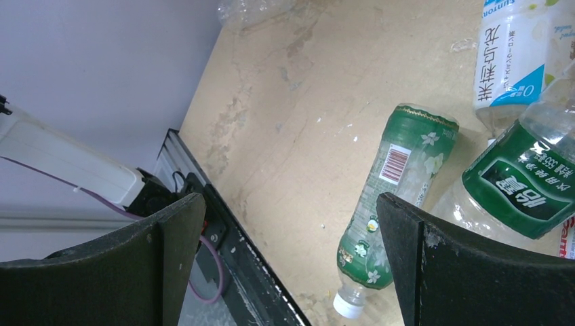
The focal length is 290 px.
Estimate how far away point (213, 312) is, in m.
0.51
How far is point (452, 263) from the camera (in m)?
0.08
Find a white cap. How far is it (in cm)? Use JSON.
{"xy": [350, 310], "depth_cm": 29.4}
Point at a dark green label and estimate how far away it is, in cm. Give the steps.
Position in the image: (518, 181)
Edges: (494, 216), (556, 154)
Span in pixels = sqrt((556 - 494)**2 + (216 - 154)**2) = 88 px
Real span ~ 5.3 cm
Distance from the camera = focal length * real span / span in pixels = 290 * 5.3 / 88 = 17.5 cm
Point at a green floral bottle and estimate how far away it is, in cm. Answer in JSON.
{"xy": [420, 132], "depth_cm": 25.7}
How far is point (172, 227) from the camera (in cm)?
11.0
